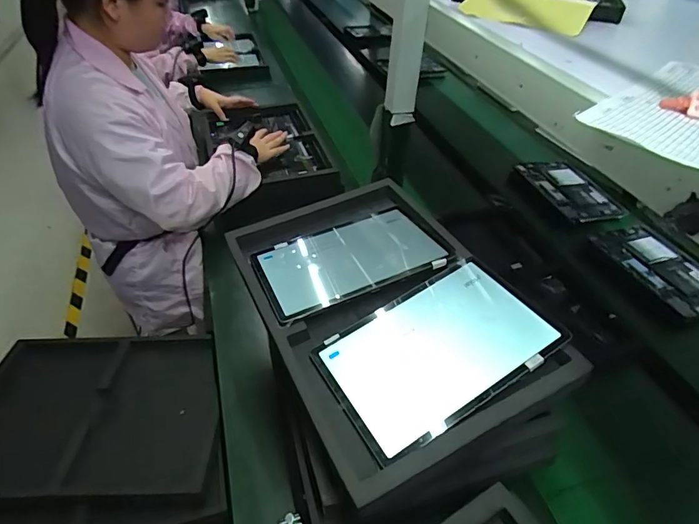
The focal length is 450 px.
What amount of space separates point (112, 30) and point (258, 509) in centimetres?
90.5

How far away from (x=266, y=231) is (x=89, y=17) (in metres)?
0.62

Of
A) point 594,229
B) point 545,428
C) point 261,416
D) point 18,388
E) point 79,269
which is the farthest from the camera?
point 79,269

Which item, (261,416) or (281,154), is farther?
(281,154)

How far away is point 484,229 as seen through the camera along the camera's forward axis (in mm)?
1098

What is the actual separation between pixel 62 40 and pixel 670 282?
4.416 ft

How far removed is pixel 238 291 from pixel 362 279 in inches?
12.80

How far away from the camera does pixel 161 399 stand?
31.13 inches

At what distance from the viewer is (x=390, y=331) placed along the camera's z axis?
0.54 m

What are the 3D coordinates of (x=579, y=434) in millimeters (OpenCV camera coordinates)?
(348, 262, 675)

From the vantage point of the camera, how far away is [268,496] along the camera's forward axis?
0.58 m

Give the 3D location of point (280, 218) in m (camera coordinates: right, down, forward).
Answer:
(-0.110, -0.069, 0.702)

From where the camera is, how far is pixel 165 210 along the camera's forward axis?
34.89 inches

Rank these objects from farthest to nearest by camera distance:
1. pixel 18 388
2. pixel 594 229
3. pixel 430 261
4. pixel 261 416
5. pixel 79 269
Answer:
pixel 79 269 → pixel 594 229 → pixel 18 388 → pixel 261 416 → pixel 430 261

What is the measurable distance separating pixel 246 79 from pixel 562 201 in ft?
4.07

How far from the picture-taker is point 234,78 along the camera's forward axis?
68.29 inches

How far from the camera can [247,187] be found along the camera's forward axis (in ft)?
3.31

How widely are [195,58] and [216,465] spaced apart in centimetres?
157.3

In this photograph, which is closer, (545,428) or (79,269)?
(545,428)

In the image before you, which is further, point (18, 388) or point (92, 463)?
point (18, 388)

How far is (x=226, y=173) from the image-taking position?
94.7 cm

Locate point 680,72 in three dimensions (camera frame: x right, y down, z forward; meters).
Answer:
(0.375, -0.215, 0.505)

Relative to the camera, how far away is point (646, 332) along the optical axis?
100.1 centimetres
